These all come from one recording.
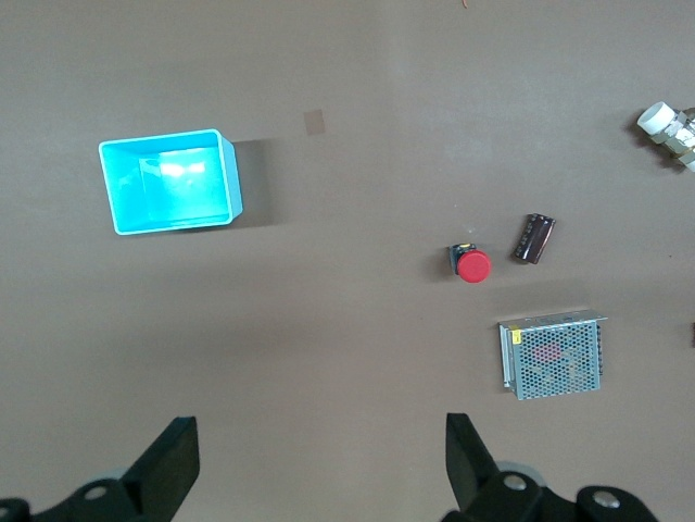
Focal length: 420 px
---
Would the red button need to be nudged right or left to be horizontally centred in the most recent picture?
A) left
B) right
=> A
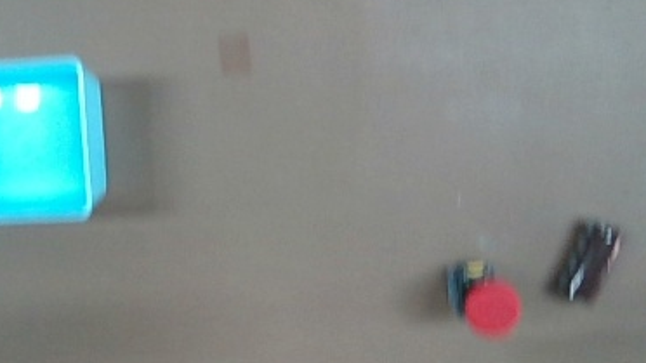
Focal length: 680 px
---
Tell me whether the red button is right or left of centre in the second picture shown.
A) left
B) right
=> B
